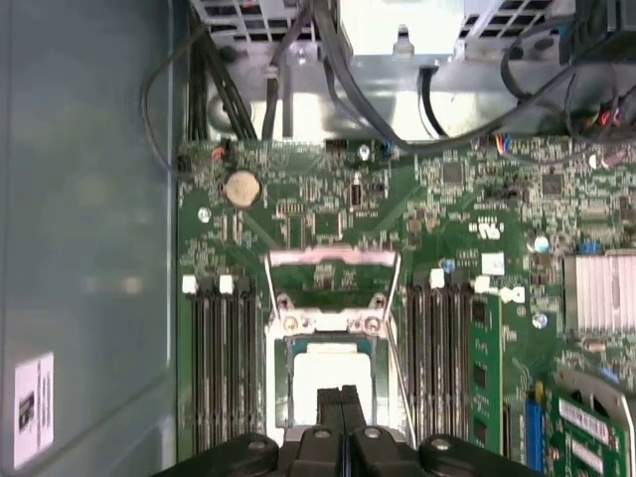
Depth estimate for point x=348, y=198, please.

It's 23cm away.

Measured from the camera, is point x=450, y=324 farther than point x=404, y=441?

Yes

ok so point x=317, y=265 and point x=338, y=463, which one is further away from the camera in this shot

That would be point x=317, y=265.

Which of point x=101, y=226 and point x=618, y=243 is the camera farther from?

Point x=618, y=243 is the more distant one.

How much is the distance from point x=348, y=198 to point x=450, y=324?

Estimated: 9cm.

